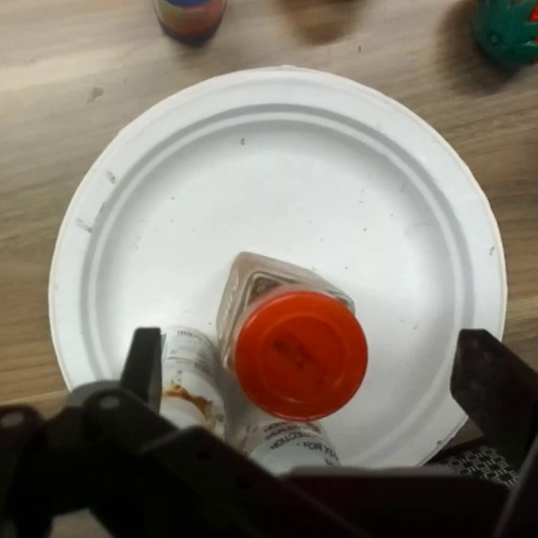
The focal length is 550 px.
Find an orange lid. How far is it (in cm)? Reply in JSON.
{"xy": [302, 341], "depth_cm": 17.5}
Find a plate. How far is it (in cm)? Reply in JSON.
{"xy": [279, 163], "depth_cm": 27.2}
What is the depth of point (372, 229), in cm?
27.6
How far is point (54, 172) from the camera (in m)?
0.273
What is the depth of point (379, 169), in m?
0.267
